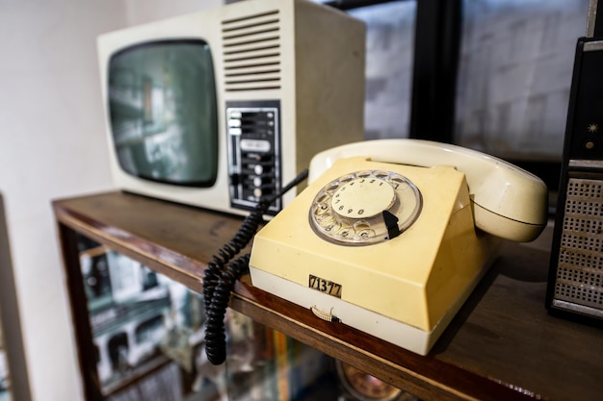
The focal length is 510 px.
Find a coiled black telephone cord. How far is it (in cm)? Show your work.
Position in the image: (230, 274)
Opposite edges: (205, 353), (305, 170)
Apparent size = √((305 − 205)² + (353 − 170)²) = 209 px
True size ≈ 19.0 cm
Distance from the camera = focal length × true size ÷ apparent size = 510 × 19.0 ÷ 209 = 46.4 cm
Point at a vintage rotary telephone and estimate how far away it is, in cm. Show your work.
Position in the image: (396, 235)
Opposite edges: (208, 313), (546, 191)
Apparent size = √((546 − 208)² + (313 − 191)²) = 359 px
True size ≈ 28.8 cm
Distance from the camera = focal length × true size ÷ apparent size = 510 × 28.8 ÷ 359 = 40.9 cm
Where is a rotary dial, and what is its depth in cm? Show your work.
Position in the image: (365, 208)
Opposite edges: (310, 218), (420, 196)
Apparent size = √((420 − 310)² + (218 − 196)²) = 112 px
True size ≈ 9.3 cm
Distance from the camera = focal length × true size ÷ apparent size = 510 × 9.3 ÷ 112 = 42.3 cm
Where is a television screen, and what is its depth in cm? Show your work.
Position in the image: (166, 112)
Opposite edges: (154, 41), (177, 184)
Apparent size = √((177 − 154)² + (184 − 41)²) = 145 px
True size ≈ 19.5 cm
Distance from the camera = focal length × true size ÷ apparent size = 510 × 19.5 ÷ 145 = 68.6 cm
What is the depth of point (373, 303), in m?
0.36
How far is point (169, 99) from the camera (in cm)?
67.2
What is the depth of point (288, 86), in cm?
55.3
